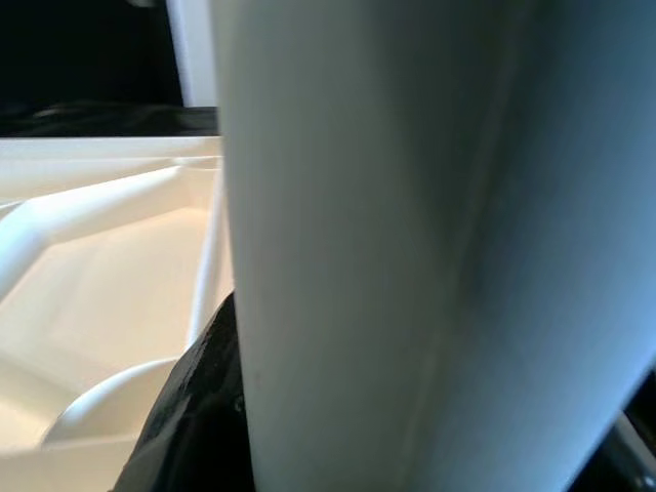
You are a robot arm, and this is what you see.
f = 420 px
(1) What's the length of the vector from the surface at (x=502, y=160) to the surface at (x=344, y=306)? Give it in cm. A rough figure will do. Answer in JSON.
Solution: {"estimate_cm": 2}
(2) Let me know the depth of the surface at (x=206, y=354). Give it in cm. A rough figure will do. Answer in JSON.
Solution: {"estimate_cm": 6}
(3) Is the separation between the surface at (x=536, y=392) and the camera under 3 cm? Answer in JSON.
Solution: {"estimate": false}
